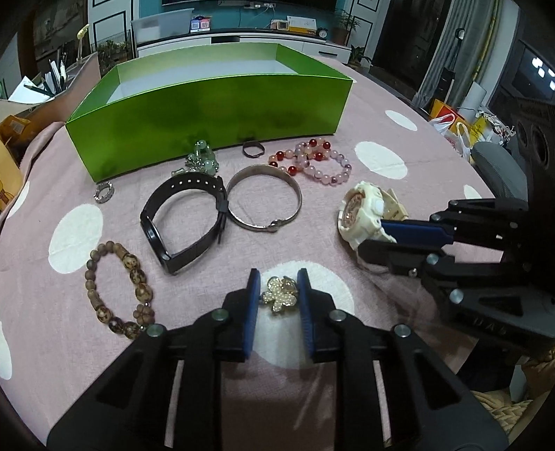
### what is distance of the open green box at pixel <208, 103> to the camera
Approximately 148 millimetres.

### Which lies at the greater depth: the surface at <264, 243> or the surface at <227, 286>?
The surface at <264, 243>.

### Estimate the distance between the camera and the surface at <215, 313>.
Approximately 80 millimetres.

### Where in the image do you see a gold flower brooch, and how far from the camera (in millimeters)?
<279, 294>, 121 millimetres

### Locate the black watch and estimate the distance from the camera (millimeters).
<187, 222>, 146 millimetres

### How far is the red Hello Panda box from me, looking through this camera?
Red Hello Panda box not visible.

